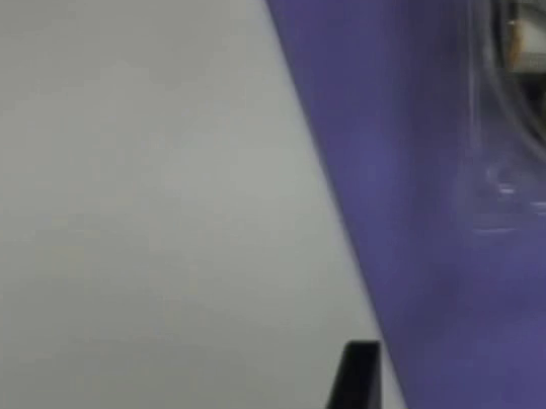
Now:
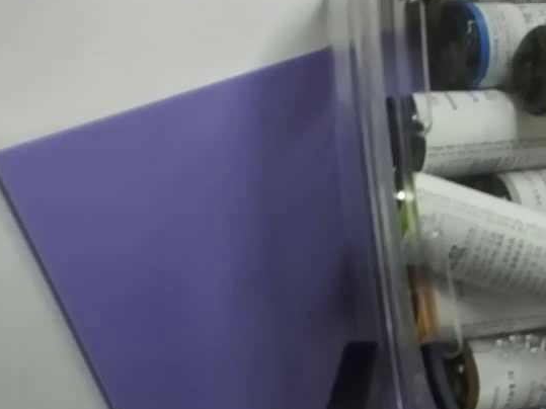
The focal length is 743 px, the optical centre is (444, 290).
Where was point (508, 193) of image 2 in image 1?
out of view
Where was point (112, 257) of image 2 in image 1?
out of view
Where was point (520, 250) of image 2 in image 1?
out of view
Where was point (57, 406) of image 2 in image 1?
[262, 84]
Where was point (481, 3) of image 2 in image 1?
out of view
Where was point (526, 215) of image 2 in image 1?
out of view
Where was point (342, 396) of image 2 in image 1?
on the gripper
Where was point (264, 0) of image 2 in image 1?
out of view
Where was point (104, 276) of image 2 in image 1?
out of view
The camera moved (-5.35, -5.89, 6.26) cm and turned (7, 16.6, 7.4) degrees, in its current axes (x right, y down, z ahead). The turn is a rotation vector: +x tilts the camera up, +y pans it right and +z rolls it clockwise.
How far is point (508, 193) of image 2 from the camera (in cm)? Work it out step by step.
Same point in image 1: out of view, so can't triangulate
Depth by eye ≈ 21.3 cm
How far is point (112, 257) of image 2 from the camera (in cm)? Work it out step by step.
Same point in image 1: out of view, so can't triangulate
Depth by eye ≈ 19.0 cm
